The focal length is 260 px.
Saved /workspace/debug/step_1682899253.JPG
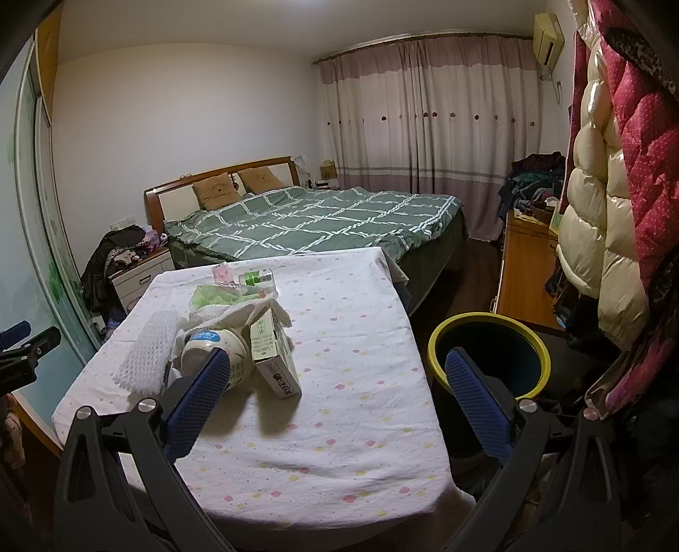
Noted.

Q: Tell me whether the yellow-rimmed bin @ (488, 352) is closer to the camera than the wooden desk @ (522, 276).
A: Yep
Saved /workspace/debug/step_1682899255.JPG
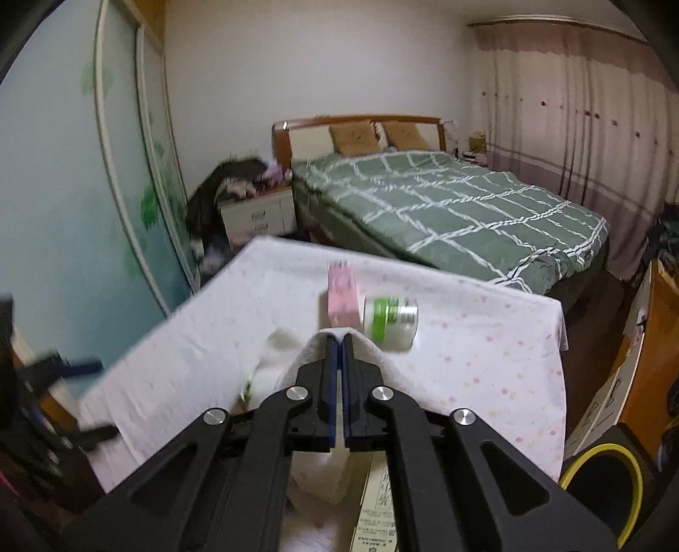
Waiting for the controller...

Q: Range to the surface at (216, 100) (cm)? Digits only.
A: 168.4
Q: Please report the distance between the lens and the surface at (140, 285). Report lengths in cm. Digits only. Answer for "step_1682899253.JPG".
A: 168.5
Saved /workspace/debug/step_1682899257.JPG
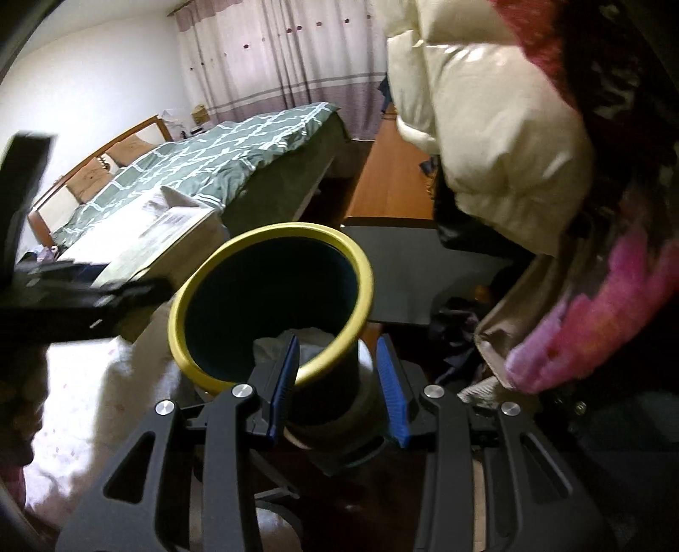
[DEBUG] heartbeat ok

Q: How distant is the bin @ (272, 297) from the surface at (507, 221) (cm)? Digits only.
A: 33.6
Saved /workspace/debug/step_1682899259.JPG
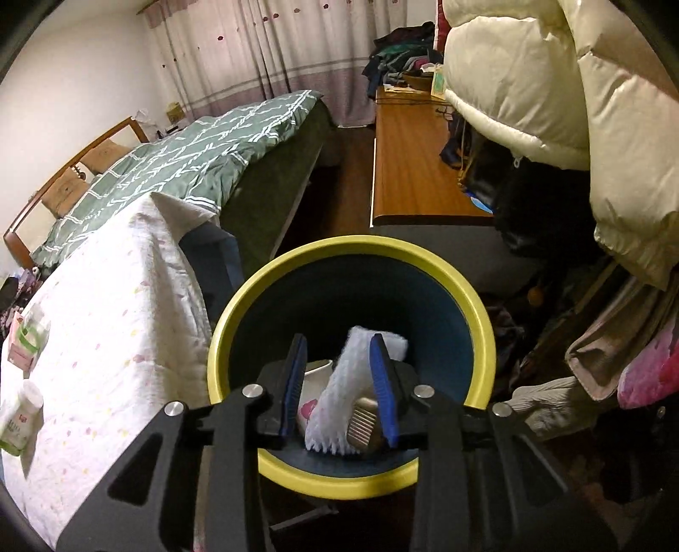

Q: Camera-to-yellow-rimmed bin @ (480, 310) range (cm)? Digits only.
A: 18.8
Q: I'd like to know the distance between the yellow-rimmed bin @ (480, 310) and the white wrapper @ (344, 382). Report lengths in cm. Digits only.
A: 14.3
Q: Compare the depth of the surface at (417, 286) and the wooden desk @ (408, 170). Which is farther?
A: wooden desk @ (408, 170)
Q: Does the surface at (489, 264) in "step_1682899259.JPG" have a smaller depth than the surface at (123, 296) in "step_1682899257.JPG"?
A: Nope
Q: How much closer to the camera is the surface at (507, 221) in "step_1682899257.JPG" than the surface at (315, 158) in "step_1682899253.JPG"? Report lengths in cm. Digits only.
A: 340.1
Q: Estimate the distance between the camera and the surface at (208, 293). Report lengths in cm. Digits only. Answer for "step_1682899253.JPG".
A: 36.9
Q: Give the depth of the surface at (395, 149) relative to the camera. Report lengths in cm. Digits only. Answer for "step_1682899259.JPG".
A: 68.7
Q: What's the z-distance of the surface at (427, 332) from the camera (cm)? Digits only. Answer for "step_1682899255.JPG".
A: 35.4
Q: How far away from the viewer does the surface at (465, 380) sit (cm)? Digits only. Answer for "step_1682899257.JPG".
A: 51.0
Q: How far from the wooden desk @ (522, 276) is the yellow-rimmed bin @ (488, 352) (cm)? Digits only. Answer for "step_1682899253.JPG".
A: 56.1
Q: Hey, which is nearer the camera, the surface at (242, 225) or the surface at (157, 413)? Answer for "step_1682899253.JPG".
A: surface at (157, 413)
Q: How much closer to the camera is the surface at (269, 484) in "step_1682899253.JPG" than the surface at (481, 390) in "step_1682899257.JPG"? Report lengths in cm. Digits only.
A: 9.9
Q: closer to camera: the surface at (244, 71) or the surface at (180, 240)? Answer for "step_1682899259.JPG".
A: surface at (180, 240)
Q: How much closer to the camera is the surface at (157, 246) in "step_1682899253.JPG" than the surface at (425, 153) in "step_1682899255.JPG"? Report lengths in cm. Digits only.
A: 29.8
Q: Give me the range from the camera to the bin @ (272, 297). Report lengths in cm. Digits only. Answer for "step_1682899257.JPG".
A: 39.3
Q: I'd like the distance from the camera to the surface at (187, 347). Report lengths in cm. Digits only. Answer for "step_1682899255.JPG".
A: 35.7
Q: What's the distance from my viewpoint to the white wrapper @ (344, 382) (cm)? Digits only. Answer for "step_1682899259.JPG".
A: 24.1
